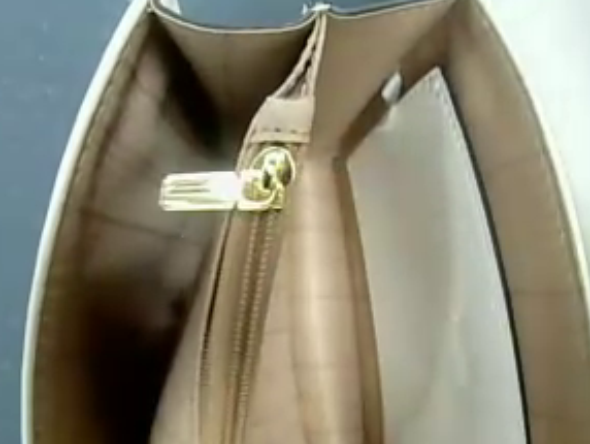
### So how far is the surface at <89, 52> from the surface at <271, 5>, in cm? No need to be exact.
10

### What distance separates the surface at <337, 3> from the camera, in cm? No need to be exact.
24

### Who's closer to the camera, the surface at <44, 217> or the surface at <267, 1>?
surface at <44, 217>

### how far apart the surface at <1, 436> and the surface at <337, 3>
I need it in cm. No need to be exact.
27

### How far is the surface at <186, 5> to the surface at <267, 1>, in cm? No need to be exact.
4

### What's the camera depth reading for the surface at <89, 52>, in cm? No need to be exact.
18

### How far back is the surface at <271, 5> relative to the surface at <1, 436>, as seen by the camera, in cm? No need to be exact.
8

